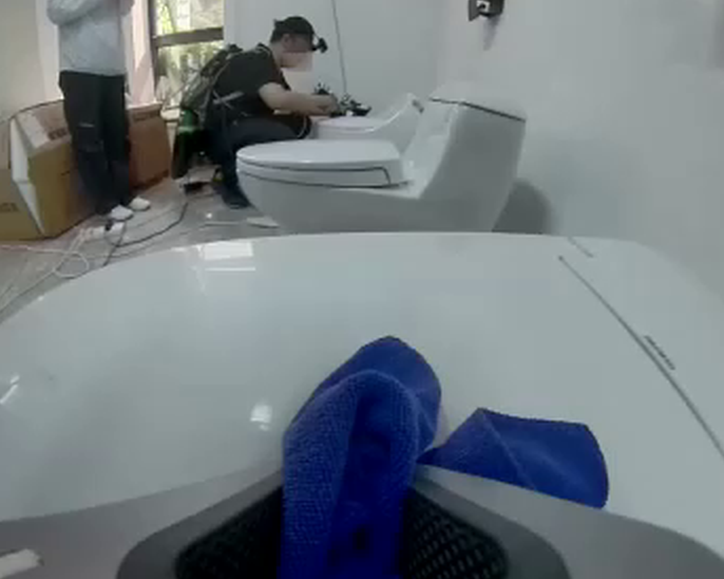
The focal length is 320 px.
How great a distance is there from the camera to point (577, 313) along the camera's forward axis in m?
0.222

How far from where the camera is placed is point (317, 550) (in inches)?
2.70

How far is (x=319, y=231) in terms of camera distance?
88.1cm

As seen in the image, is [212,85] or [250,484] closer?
[250,484]

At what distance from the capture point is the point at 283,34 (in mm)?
1465

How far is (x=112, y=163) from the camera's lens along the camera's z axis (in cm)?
143.4

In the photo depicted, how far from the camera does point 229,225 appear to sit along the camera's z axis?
1504 mm

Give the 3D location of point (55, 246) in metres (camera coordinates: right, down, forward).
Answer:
(-1.523, -0.235, 1.220)

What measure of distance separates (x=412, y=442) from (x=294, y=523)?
0.040 metres

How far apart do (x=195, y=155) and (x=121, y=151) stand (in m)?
0.427

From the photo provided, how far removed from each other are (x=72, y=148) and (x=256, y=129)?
3.280 feet

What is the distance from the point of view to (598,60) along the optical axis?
1.865 feet

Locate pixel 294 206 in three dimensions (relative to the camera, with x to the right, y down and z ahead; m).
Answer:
(-0.175, -0.218, 0.812)

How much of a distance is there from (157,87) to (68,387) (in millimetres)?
3563

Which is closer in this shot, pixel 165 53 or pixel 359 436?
pixel 359 436

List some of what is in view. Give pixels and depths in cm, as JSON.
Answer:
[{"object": "cloth", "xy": [359, 474], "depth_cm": 8.5}, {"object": "glossy lid", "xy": [305, 315], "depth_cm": 20.8}]

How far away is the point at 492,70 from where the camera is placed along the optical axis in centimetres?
116.8

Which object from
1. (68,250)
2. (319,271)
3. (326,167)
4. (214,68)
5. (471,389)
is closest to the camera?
(471,389)
